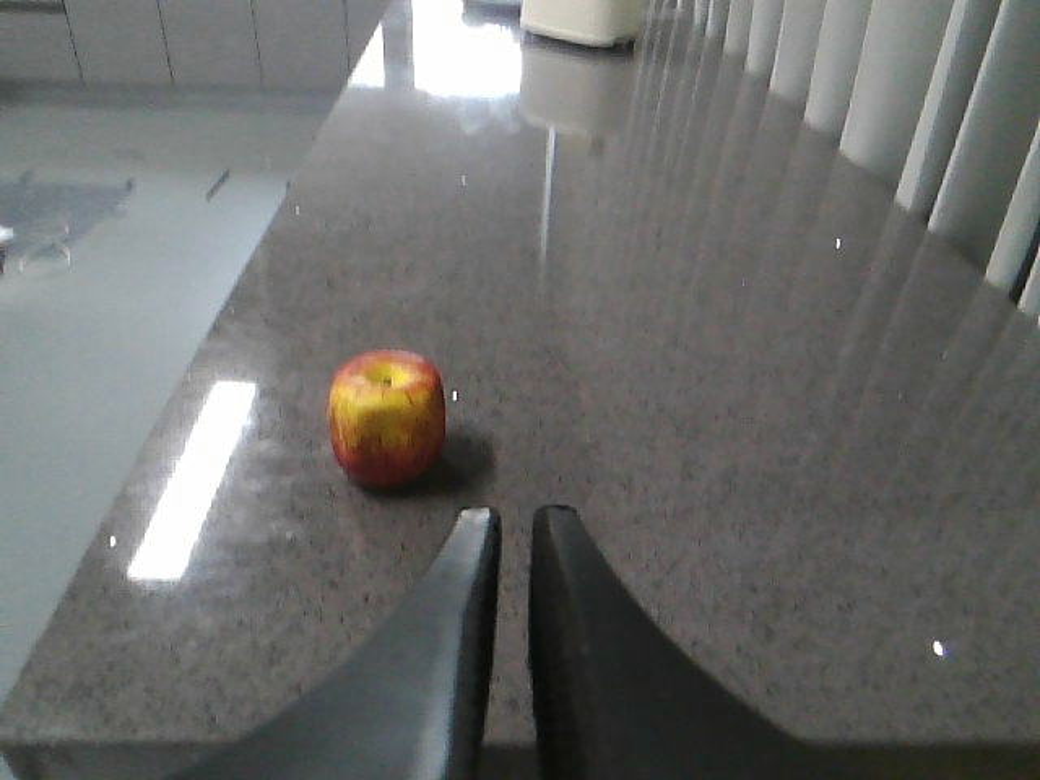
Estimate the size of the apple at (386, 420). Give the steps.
True size ~ 8.0 cm
Endpoints: (386, 350), (386, 486)
Size in the image = 486 - 350 = 136 px
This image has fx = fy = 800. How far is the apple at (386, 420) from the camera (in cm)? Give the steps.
Depth = focal length * true size / size in the image = 800 * 8.0 / 136 = 47.1 cm
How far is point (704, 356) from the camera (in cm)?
61.4
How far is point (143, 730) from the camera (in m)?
0.337
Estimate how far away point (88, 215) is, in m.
2.847
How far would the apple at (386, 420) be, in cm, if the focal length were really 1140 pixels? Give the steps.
Depth = focal length * true size / size in the image = 1140 * 8.0 / 136 = 67.1 cm
